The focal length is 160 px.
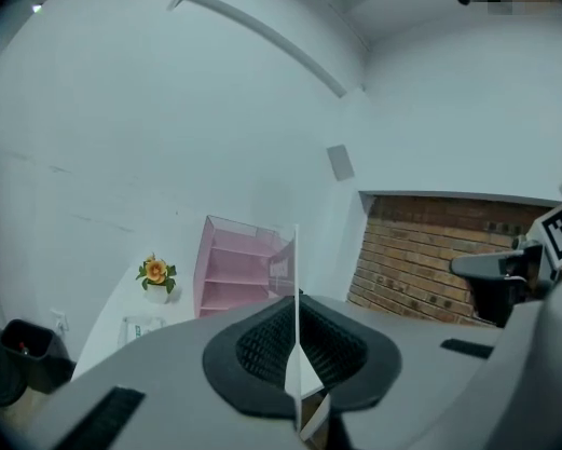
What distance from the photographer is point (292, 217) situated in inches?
34.75

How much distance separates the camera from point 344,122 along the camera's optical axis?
35.36 inches

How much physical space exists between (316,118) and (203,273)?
100.4 centimetres

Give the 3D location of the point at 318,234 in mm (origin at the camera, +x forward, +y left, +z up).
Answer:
(992, -235, -61)

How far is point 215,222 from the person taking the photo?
633mm

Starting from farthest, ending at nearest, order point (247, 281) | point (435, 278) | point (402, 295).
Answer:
point (402, 295)
point (435, 278)
point (247, 281)

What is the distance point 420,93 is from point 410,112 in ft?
0.555

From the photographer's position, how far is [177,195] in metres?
0.590

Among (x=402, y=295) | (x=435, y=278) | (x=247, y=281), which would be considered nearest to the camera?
(x=247, y=281)

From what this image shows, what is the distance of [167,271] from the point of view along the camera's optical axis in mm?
408

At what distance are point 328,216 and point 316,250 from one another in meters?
0.234

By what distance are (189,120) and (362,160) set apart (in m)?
0.956

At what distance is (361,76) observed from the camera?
3.164ft

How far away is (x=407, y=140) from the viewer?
2.254 ft

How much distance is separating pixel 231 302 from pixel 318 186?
0.788m

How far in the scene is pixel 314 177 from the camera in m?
0.923

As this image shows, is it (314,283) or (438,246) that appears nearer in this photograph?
(438,246)

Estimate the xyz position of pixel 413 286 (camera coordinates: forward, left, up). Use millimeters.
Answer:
(663, -685, -329)

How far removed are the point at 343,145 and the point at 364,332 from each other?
98.5cm

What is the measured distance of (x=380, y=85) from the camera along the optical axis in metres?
0.860

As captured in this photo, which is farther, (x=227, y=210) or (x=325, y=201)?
(x=325, y=201)

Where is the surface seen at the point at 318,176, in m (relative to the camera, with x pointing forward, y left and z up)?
(0.941, -0.226, 0.296)

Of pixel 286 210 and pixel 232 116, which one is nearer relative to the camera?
pixel 232 116
